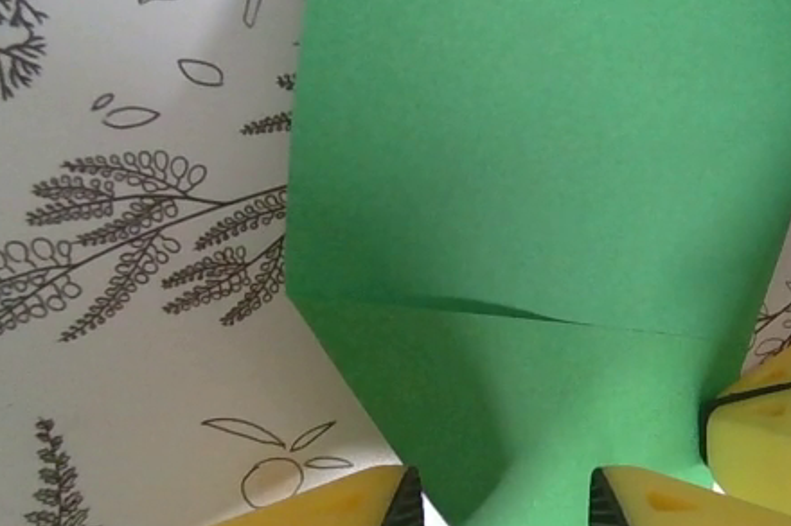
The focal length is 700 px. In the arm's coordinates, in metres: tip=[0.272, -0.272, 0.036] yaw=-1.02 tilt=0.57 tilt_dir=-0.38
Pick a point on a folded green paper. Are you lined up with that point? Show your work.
Folded green paper: pixel (595, 79)
Where the gripper would land: (457, 452)
Error right in the image ≈ 0.025 m
Error up in the image ≈ 0.058 m
Image right, in the arm's axes = (cos(yaw), sin(yaw)) = (cos(-1.02), sin(-1.02)) = (0.523, -0.852)
Image up, in the arm's axes = (-sin(yaw), cos(yaw)) = (0.852, 0.523)
Move = error right × image right + error up × image up = 0.025 × (0.523, -0.852) + 0.058 × (0.852, 0.523) = (0.062, 0.009) m
Target = tip + move = (0.272, -0.272) + (0.062, 0.009) = (0.334, -0.263) m
Length of the move = √(0.062² + 0.009²) = 0.063 m
Lined up (within 0.02 m)? 0.063 ≥ 0.02, so no
